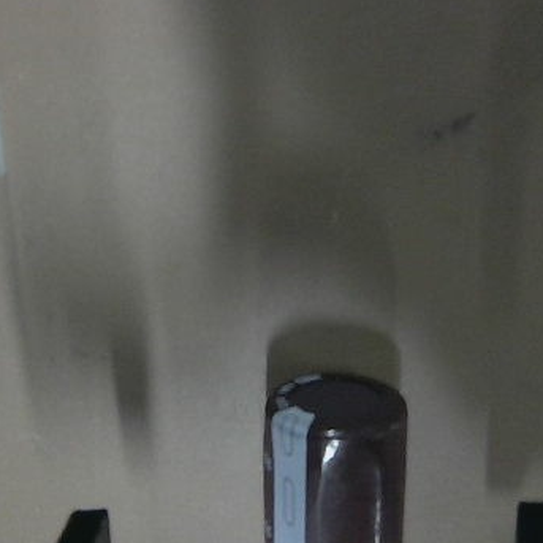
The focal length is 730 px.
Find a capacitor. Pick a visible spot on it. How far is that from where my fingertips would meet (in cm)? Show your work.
Where the fingertips would meet: pixel (308, 530), depth: about 16.0 cm
Capacitor: pixel (336, 429), depth: about 14.5 cm
Ahead = object depth - fingertip depth = 14.5 - 16.0 = -1.5 cm
Right of the fingertips: about 0.4 cm
Down from the fingertips: about -2.5 cm
Distance = sqrt(ahead^2 + right^2 + down^2) = sqrt((-1.5)^2 + 0.4^2 + (-2.5)^2) = 2.9 cm
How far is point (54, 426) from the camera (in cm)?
18.0
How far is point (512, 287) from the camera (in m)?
0.158
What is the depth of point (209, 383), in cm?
17.2
